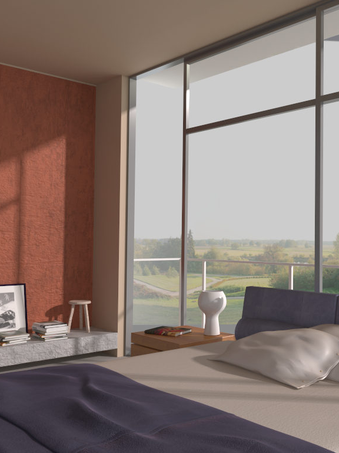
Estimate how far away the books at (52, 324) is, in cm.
548.0
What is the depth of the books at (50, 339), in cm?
547.2
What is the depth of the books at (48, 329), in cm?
547.5
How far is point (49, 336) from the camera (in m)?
5.47
